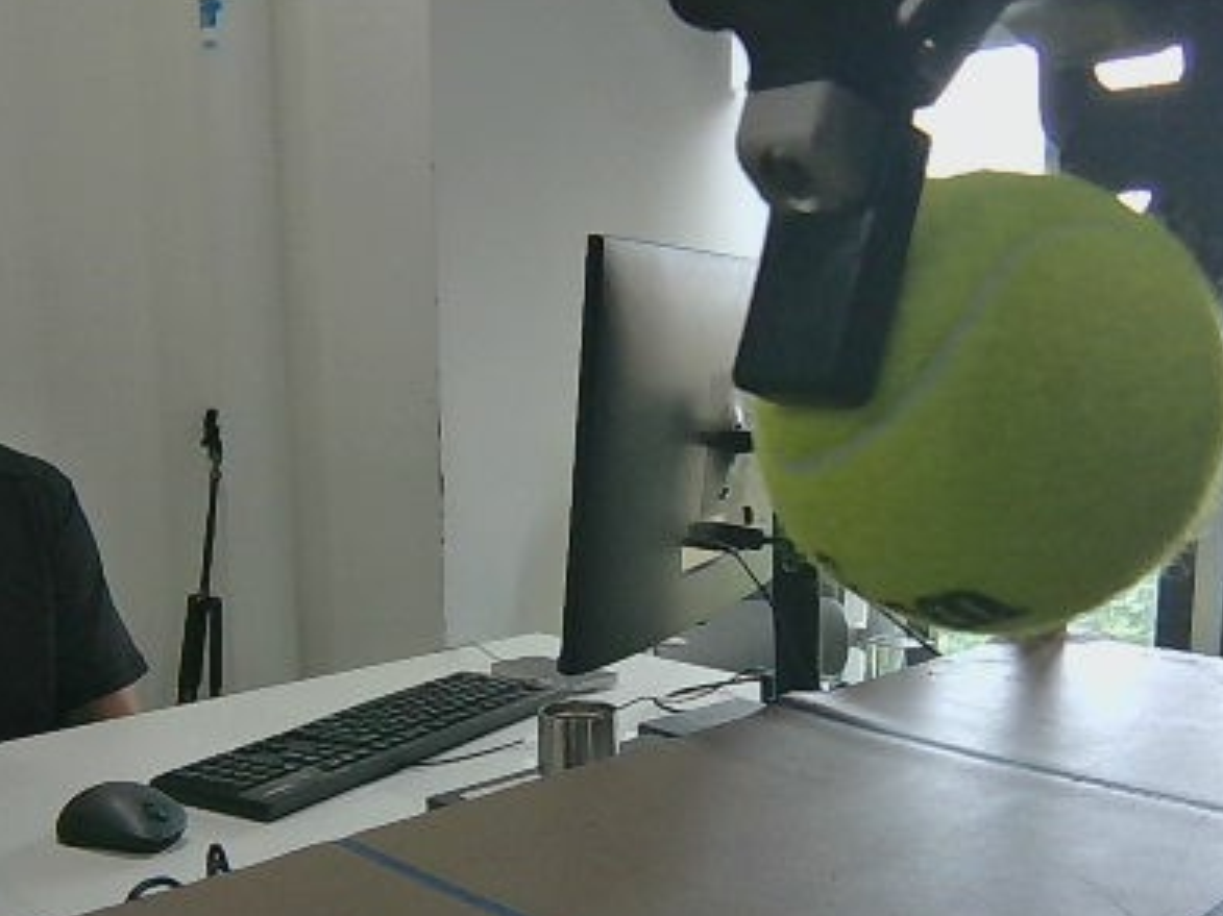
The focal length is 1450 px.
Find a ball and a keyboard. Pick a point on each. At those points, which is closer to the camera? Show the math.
Ball: pixel (1033, 451), depth: about 20.7 cm
Keyboard: pixel (289, 770), depth: about 124.0 cm
Depths: 20.7 < 124.0
Closer: ball
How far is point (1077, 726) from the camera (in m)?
1.046
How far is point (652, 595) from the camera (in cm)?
116.7
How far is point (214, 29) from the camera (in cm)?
248.8
